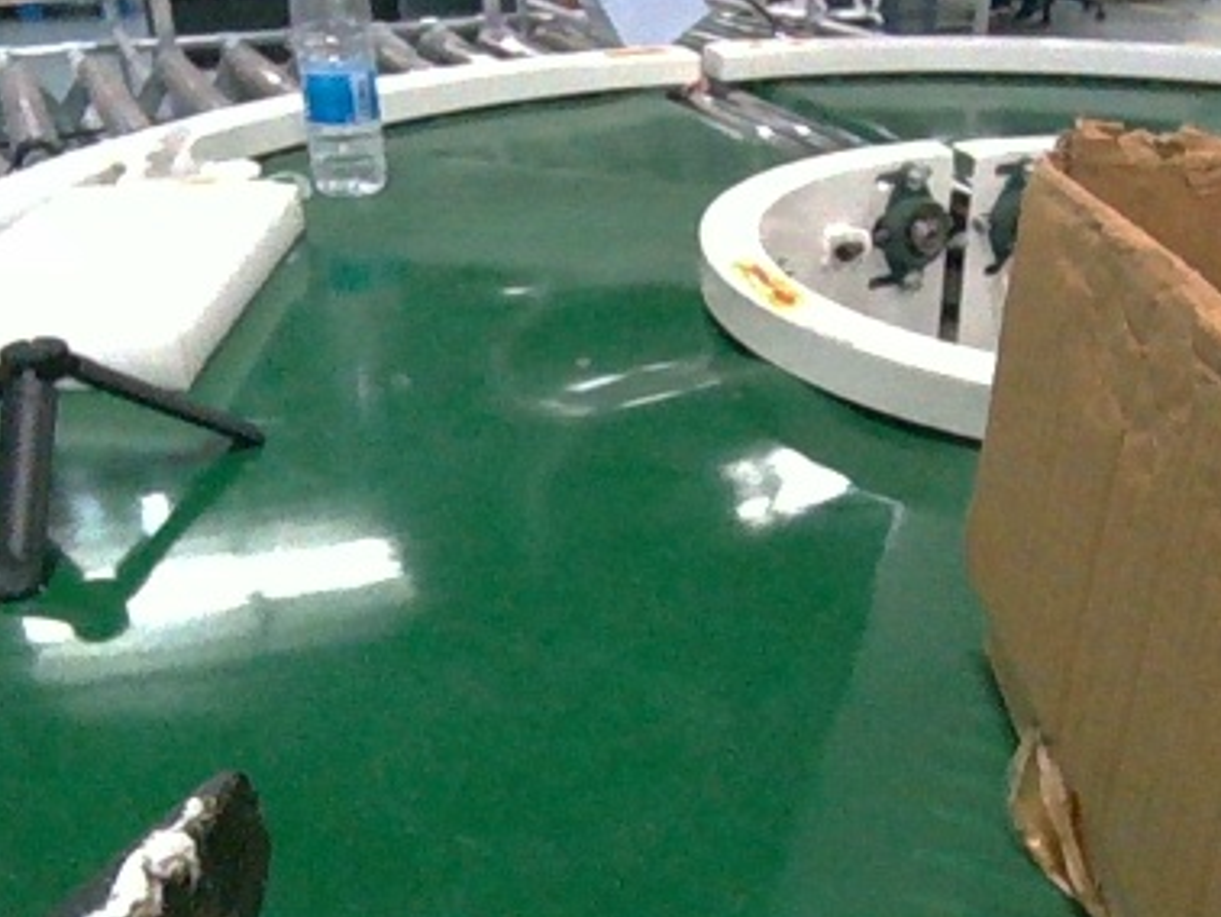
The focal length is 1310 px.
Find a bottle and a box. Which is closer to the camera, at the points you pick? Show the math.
Bottle: at (327, 1), depth ~ 102.2 cm
Box: at (1174, 569), depth ~ 30.9 cm
Comparison: 30.9 < 102.2
Answer: box
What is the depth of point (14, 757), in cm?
46.2
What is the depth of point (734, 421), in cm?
69.5
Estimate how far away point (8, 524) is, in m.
0.57
